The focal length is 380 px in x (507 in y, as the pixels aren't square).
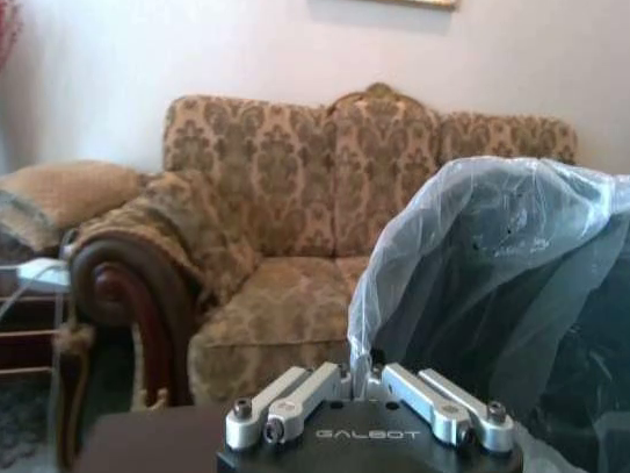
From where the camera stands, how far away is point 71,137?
1.86m

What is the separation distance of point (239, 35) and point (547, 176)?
185.7 centimetres

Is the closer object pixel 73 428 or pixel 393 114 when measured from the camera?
pixel 73 428

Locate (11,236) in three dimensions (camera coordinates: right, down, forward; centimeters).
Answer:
(-118.1, 0.0, 152.9)

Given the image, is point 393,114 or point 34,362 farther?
point 393,114

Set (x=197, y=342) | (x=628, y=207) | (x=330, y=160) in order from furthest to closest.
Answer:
(x=330, y=160) > (x=197, y=342) > (x=628, y=207)

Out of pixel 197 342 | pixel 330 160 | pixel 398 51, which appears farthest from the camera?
pixel 398 51

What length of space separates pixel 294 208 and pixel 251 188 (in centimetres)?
19.7

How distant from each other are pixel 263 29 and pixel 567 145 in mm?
1610

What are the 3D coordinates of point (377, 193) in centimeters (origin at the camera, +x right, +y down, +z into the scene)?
(29.2, -15.2, 175.6)

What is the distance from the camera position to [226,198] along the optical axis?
5.425ft

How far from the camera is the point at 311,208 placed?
1712 mm

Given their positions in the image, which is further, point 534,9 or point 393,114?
point 534,9

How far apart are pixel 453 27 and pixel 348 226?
1.05m

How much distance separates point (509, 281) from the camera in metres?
0.28

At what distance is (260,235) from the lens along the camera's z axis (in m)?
1.67

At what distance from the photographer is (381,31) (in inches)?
77.47

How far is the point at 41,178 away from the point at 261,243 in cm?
84.5

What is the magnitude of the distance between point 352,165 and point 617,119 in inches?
70.09

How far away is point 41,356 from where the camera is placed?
121.3 cm

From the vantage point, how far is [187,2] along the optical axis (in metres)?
1.82

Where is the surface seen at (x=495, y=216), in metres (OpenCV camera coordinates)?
(0.131, -0.011, 0.266)

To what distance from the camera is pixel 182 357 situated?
1.16 m
